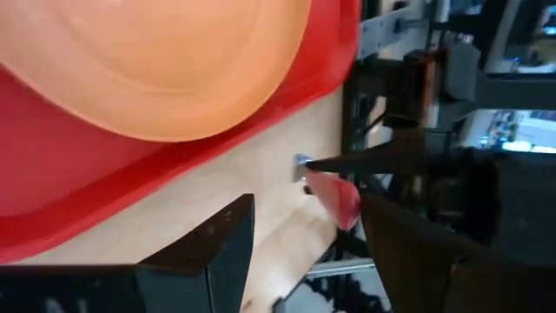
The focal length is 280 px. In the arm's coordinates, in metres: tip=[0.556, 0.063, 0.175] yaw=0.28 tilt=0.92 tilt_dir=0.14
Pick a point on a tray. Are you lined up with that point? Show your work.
Tray: at (80, 170)
Where the gripper would land if lowered vertically: (142, 136)
Offset right in the picture ≈ -0.030 m
Offset up in the picture ≈ -0.024 m
Picture right, in the arm's axes = (cos(yaw), sin(yaw)) = (cos(0.28), sin(0.28)) = (0.961, 0.276)
Picture up, in the arm's axes = (-sin(yaw), cos(yaw)) = (-0.276, 0.961)
Move = offset right × picture right + offset up × picture up = -0.030 × (0.961, 0.276) + (-0.024) × (-0.276, 0.961) = (-0.022, -0.031) m
Goal = tip + move = (0.556, 0.063) + (-0.022, -0.031) = (0.534, 0.032) m
Distance to move = √((-0.022)² + (-0.031)²) = 0.038 m
Lined up (within 0.02 m)? 0.038 ≥ 0.02, so no
